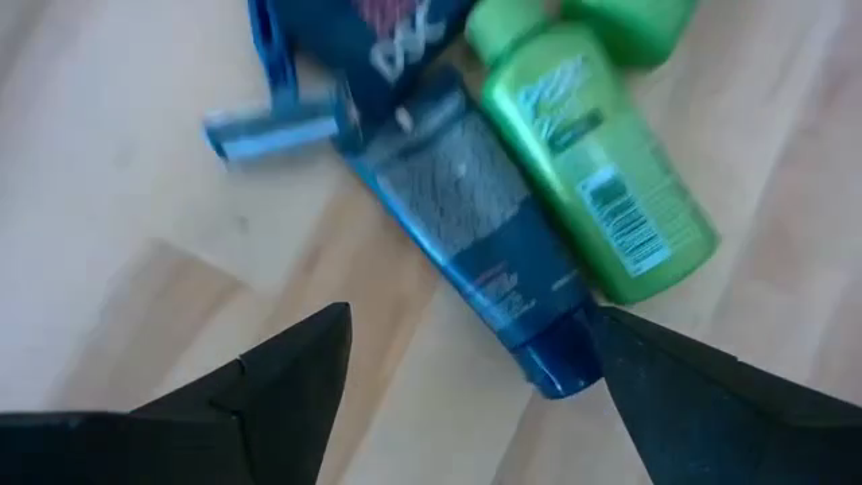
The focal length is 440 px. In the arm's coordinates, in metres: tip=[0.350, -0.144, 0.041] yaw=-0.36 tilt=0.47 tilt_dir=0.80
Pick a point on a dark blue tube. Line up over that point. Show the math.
Dark blue tube: at (470, 243)
Going straight down, the gripper lands at: (450, 315)
Error right in the image ≈ 0.003 m
Error up in the image ≈ 0.021 m
Image right, in the arm's axes = (cos(yaw), sin(yaw)) = (cos(-0.36), sin(-0.36)) = (0.936, -0.352)
Image up, in the arm's axes = (-sin(yaw), cos(yaw)) = (0.352, 0.936)
Move = error right * image right + error up * image up = 0.003 * (0.936, -0.352) + 0.021 * (0.352, 0.936) = (0.010, 0.019) m
Target = tip + move = (0.350, -0.144) + (0.010, 0.019) = (0.360, -0.125) m
Length of the move = sqrt(0.010^2 + 0.019^2) = 0.021 m
Lined up before moving (within 0.02 m)? 0.021 >= 0.02, so no
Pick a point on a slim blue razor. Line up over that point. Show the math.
Slim blue razor: at (276, 93)
Going straight down, the gripper lands at: (450, 315)
Error right in the image ≈ -0.054 m
Error up in the image ≈ 0.066 m
Image right, in the arm's axes = (cos(yaw), sin(yaw)) = (cos(-0.36), sin(-0.36)) = (0.936, -0.352)
Image up, in the arm's axes = (-sin(yaw), cos(yaw)) = (0.352, 0.936)
Move = error right * image right + error up * image up = -0.054 * (0.936, -0.352) + 0.066 * (0.352, 0.936) = (-0.027, 0.081) m
Target = tip + move = (0.350, -0.144) + (-0.027, 0.081) = (0.323, -0.063) m
Length of the move = sqrt((-0.027)^2 + 0.081^2) = 0.085 m
Lined up before moving (within 0.02 m)? 0.085 >= 0.02, so no
